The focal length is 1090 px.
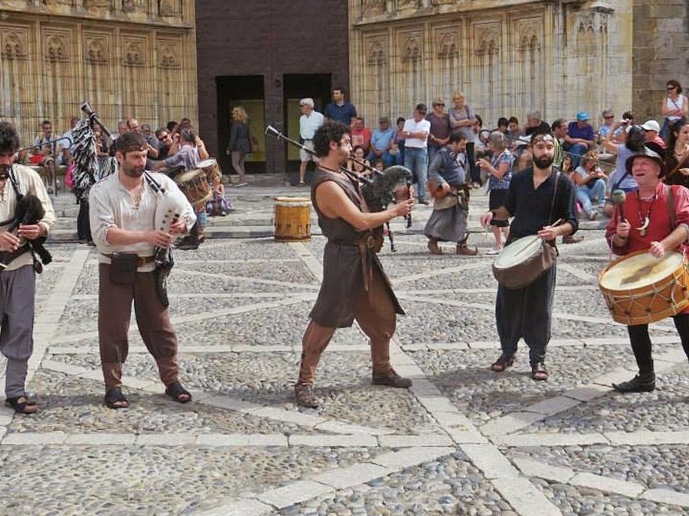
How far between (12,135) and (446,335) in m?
3.59

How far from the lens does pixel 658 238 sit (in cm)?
645

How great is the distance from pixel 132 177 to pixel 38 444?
5.36 ft

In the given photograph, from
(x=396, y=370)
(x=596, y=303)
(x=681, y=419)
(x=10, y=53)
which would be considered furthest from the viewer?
(x=10, y=53)

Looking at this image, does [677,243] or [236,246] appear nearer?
[677,243]

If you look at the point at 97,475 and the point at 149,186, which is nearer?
the point at 97,475

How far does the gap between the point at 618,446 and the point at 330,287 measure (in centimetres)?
188

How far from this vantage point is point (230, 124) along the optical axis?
23221 mm

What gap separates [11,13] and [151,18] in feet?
9.56

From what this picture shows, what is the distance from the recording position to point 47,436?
5.68 meters

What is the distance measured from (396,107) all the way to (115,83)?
213 inches

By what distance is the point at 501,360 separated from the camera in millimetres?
7143

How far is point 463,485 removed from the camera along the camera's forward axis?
4.95 meters

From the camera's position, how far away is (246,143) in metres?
21.0

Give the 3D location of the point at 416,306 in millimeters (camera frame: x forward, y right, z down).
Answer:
(9413, 616, 415)

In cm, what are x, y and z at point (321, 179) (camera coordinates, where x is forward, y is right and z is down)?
(631, -13, -46)

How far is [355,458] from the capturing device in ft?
17.5

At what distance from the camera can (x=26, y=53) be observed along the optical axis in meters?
19.5

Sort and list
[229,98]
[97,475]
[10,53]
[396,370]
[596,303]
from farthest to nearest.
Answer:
[229,98]
[10,53]
[596,303]
[396,370]
[97,475]

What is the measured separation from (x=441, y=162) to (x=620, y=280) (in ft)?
23.0

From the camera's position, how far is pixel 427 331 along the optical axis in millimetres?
8374

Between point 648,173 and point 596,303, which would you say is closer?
point 648,173

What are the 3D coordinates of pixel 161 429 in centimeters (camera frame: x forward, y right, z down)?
(584, -98, 92)
